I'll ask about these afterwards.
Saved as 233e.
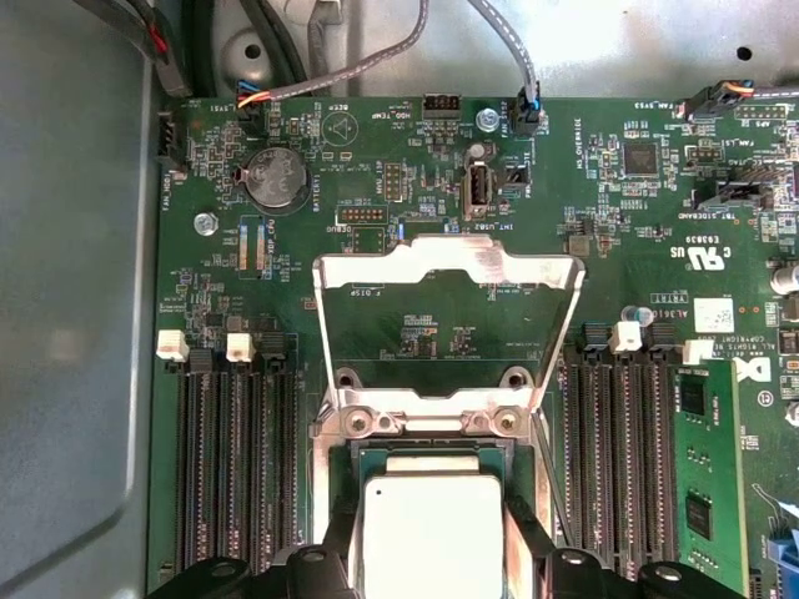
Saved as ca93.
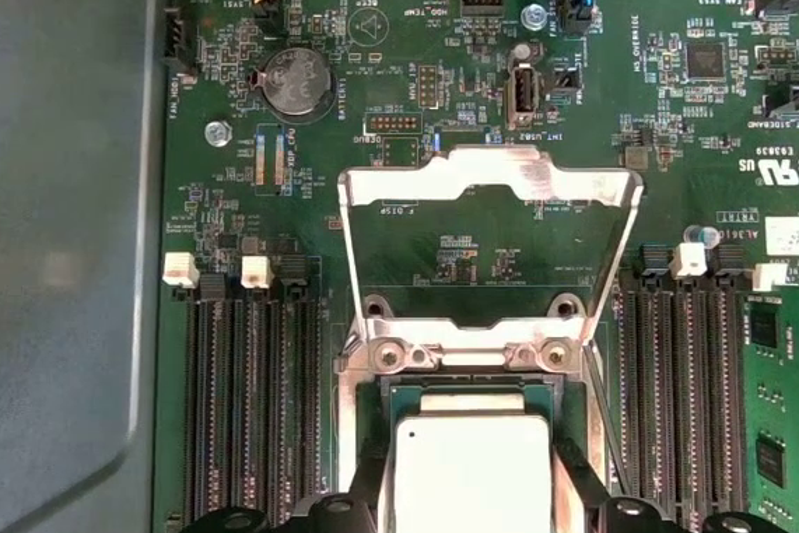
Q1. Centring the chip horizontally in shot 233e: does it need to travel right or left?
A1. Left.

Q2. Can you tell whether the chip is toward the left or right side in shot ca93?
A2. Right.

